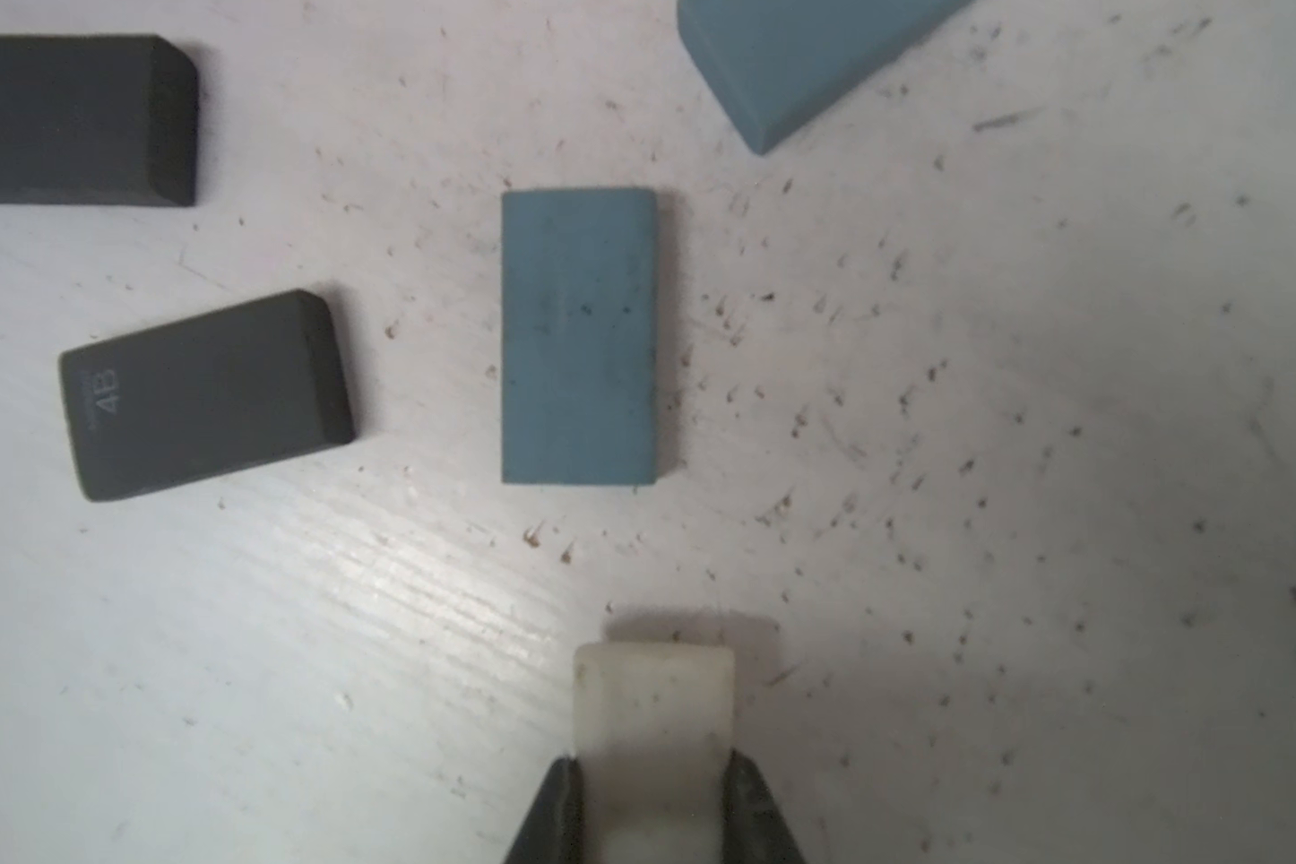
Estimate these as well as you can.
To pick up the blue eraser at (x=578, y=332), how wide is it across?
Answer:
2.5 cm.
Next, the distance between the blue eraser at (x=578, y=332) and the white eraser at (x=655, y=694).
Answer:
5.4 cm.
